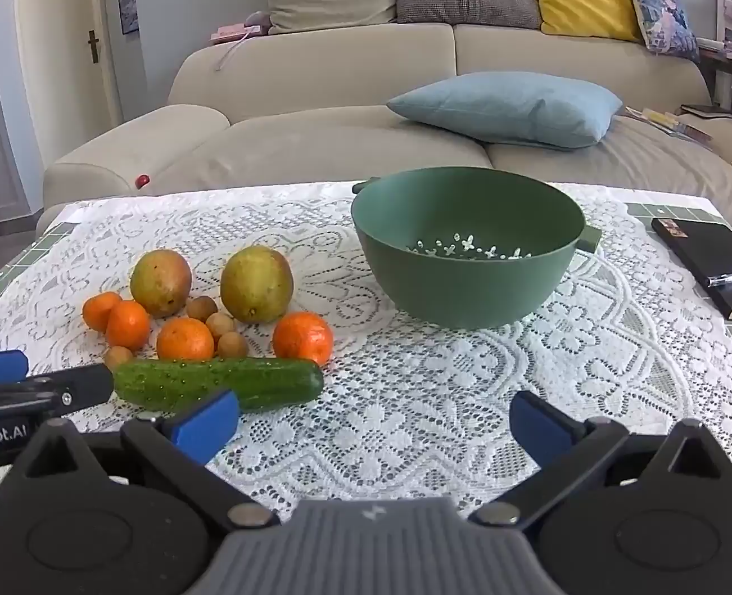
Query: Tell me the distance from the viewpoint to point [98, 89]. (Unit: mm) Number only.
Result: 2285
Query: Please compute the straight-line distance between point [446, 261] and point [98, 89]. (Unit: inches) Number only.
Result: 124.8
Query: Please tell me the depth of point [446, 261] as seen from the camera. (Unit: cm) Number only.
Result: 26.4
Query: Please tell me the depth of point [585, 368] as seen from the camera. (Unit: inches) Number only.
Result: 11.2
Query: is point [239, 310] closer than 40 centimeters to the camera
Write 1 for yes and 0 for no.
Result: 1
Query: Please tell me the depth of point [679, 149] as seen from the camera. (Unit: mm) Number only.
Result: 725
